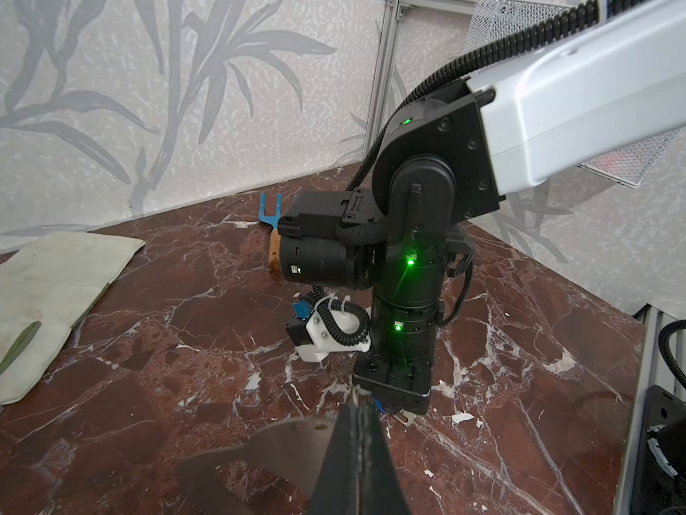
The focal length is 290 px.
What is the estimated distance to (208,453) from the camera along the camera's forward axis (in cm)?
28.2

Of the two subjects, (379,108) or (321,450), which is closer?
(321,450)

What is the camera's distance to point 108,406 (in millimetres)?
303

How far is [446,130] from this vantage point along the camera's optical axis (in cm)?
14.2

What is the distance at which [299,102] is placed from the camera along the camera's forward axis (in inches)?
26.33

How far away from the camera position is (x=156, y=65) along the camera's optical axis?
0.474 metres

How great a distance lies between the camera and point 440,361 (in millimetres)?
382

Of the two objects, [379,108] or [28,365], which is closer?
[28,365]

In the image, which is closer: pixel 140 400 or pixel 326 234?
pixel 326 234

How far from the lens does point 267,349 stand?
14.50 inches

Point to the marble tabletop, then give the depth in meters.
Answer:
[149, 356], 0.345 meters

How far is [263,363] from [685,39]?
1.299ft

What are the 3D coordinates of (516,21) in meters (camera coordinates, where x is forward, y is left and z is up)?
(0.499, -0.312, 0.397)

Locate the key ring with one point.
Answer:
[406, 419]

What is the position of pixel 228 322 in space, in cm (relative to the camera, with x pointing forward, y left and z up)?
(39.0, 14.9, -8.0)

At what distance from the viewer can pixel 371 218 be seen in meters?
0.195

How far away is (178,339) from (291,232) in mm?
247

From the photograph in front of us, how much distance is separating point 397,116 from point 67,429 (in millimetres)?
387

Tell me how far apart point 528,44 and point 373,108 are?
0.729 metres
